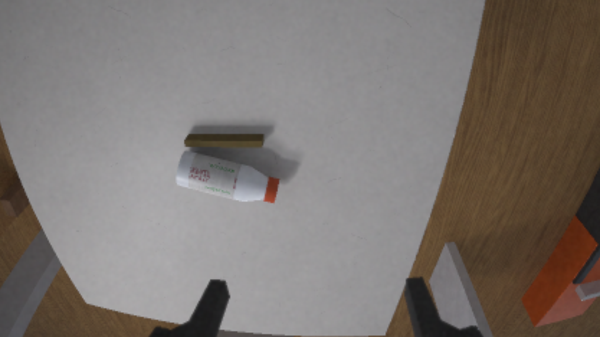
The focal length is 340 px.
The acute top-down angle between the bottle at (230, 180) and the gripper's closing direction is 19°.
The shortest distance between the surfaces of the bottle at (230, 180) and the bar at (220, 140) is 0.6 cm.
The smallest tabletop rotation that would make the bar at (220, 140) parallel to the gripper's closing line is 4°.
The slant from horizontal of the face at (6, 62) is 0°.
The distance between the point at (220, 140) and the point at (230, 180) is 4.6 cm.
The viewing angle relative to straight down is 33°.
